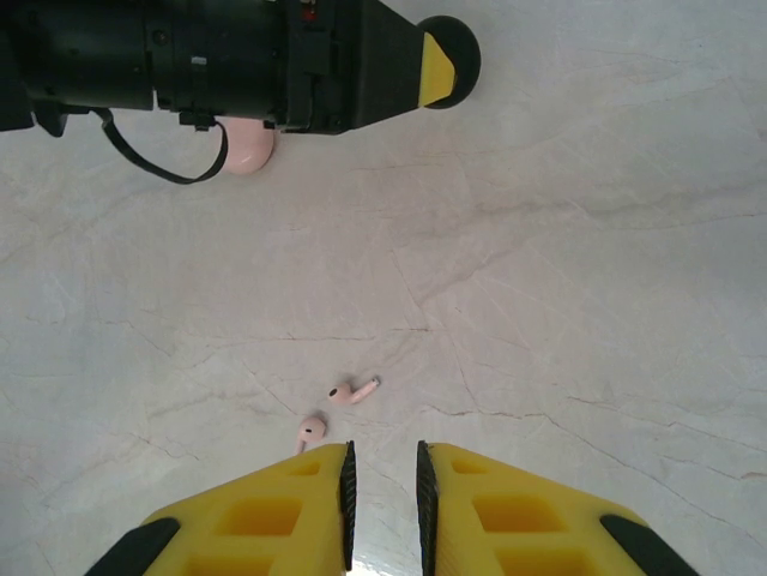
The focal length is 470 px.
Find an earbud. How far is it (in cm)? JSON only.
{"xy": [342, 395], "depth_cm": 29.3}
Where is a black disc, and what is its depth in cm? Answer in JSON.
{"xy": [453, 36], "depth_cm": 26.2}
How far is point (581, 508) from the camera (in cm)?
6.4
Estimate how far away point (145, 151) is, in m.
0.431
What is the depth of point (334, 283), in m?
0.325
